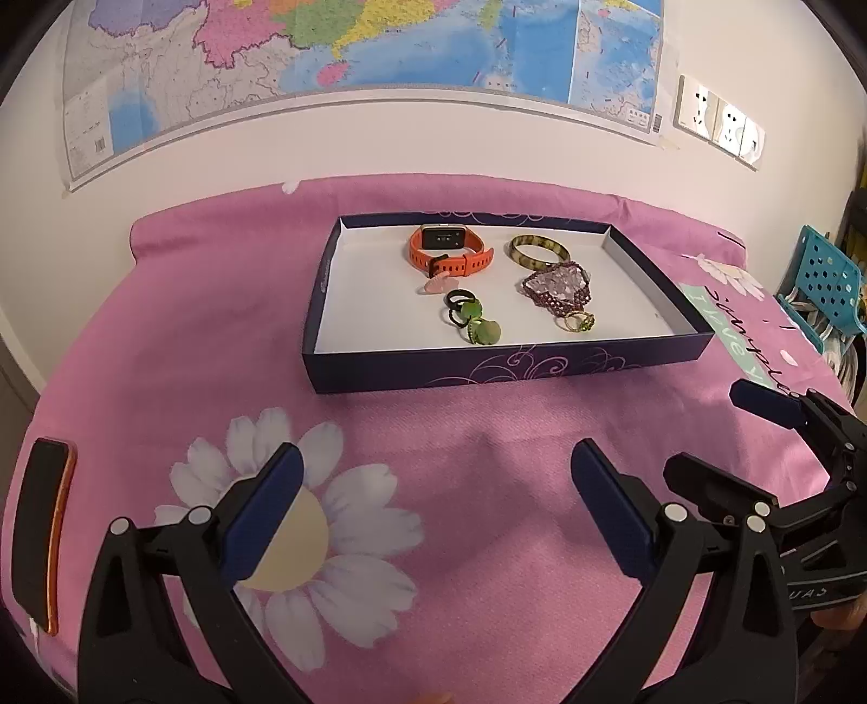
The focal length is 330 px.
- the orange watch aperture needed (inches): 3
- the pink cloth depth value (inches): 4
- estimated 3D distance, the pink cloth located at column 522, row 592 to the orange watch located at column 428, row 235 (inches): 11
